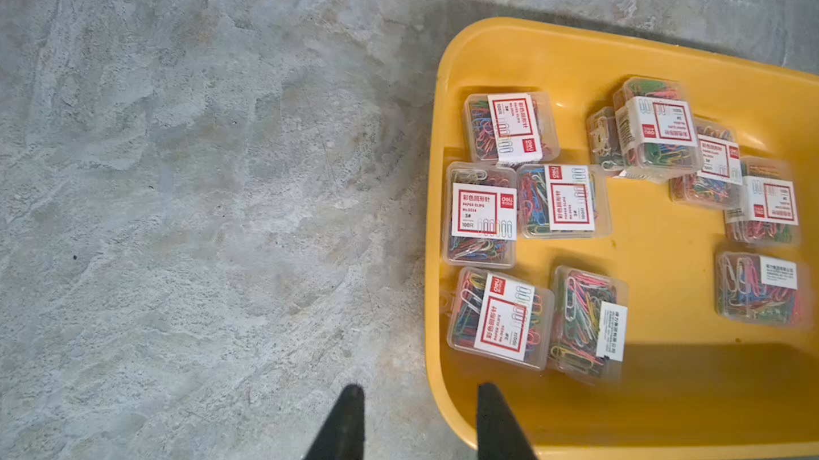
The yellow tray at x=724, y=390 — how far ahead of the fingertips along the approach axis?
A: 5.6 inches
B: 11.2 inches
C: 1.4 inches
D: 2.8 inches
A
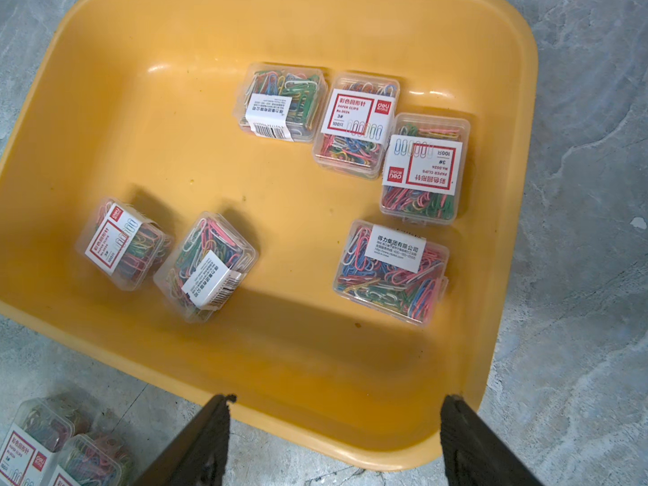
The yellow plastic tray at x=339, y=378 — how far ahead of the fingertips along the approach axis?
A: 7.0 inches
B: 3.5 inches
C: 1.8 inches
B
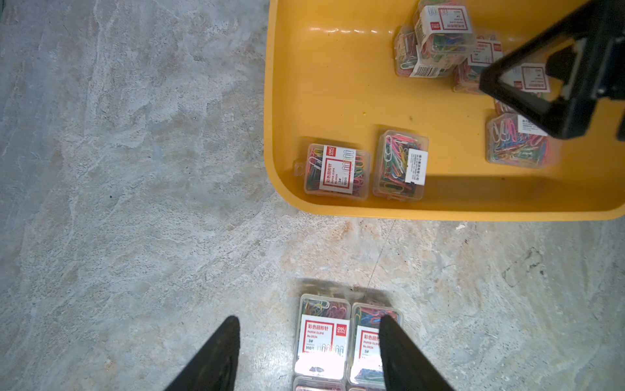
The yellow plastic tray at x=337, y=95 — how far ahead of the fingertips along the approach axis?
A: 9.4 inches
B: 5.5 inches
A
